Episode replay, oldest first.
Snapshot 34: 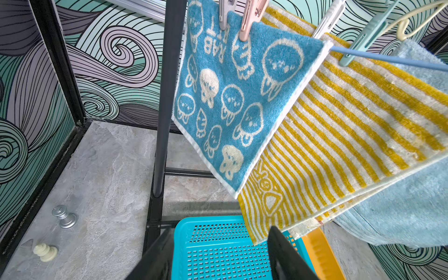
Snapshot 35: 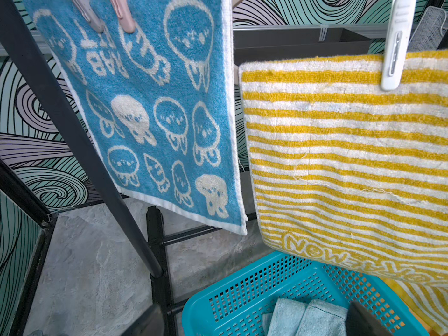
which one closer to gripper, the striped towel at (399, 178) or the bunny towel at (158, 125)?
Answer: I'd say the striped towel.
